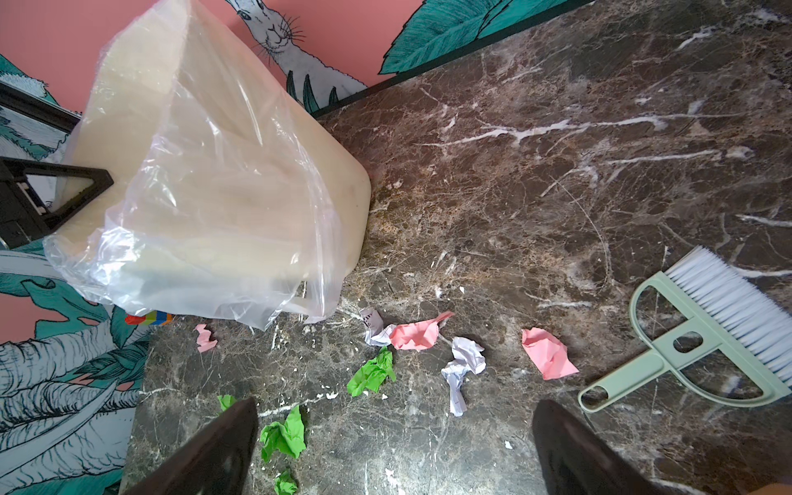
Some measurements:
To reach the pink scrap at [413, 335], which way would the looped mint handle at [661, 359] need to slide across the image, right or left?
left

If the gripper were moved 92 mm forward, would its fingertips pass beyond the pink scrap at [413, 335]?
no

